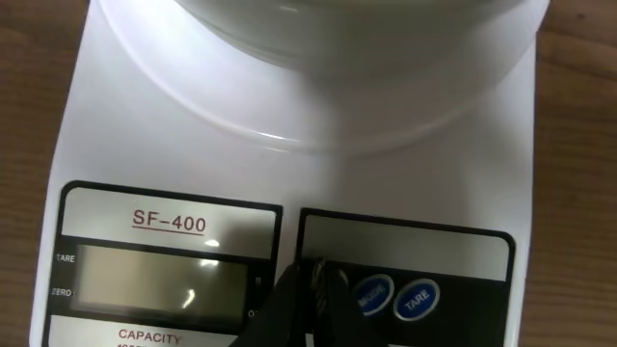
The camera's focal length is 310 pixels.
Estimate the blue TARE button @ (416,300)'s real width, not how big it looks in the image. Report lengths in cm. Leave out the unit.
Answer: 1.6
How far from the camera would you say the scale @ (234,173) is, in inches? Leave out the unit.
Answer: 3.8
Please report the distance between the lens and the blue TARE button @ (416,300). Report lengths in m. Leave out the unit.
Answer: 0.097
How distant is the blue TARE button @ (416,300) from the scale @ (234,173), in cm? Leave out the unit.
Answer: 6.9
